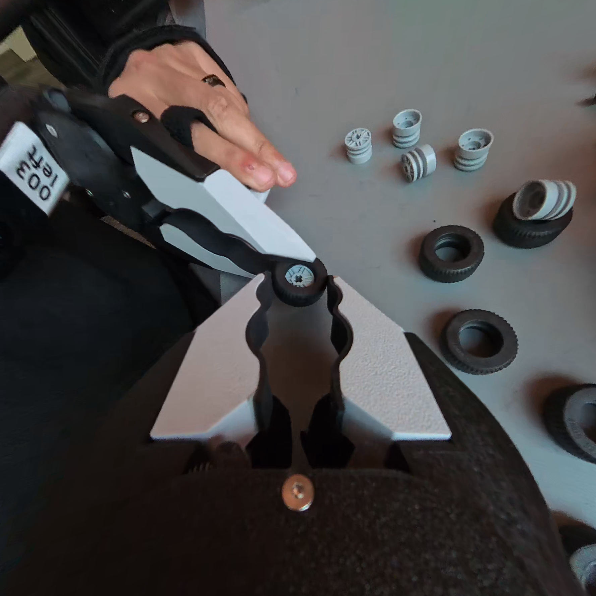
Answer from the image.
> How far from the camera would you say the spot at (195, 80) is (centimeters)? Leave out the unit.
15.6
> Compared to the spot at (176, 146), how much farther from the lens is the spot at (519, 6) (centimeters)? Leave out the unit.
7.8
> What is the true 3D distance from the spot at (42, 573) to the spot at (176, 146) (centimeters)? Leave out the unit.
14.3
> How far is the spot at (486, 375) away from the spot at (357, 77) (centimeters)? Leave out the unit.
24.8
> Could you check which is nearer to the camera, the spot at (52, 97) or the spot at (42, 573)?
spot at (42, 573)
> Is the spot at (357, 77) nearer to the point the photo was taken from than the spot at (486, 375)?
No
